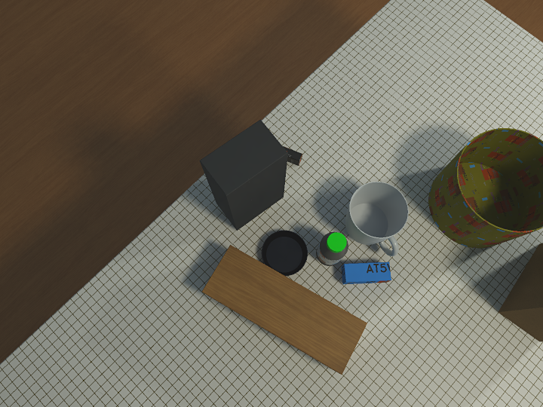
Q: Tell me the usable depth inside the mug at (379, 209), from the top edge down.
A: 3.7in
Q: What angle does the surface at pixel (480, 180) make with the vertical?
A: 90 degrees
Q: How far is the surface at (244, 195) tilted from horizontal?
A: 90 degrees
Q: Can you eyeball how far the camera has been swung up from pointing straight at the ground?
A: 16 degrees
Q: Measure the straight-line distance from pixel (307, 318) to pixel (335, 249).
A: 4.6in
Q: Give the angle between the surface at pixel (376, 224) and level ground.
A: 0 degrees
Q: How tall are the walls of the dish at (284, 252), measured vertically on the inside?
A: 0.6in
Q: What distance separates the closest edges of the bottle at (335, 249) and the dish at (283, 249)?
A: 0.6in
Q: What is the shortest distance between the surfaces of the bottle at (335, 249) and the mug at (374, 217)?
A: 0.8in
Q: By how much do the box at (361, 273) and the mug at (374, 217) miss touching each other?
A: 0.4in
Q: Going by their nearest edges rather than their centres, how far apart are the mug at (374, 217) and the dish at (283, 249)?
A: 3.1in
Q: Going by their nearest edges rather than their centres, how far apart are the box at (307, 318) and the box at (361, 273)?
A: 1.8in
